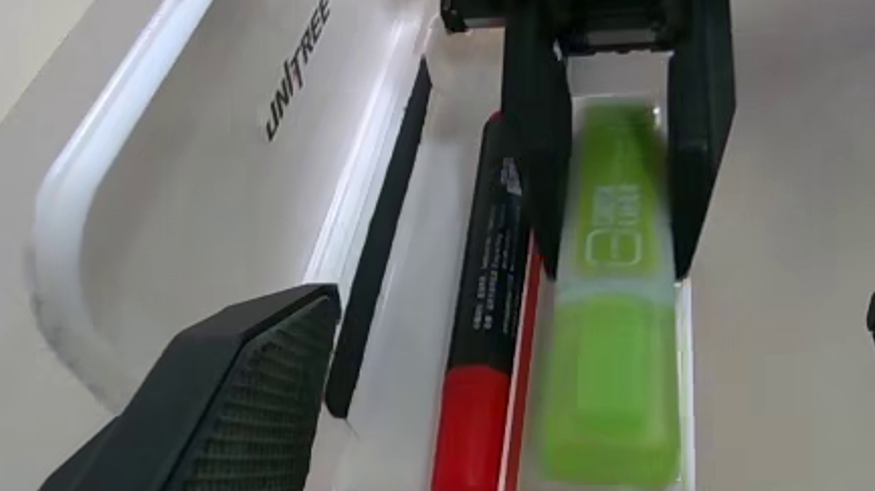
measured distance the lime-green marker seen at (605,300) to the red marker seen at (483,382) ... 3.7 cm
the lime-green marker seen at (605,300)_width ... 2.5 cm
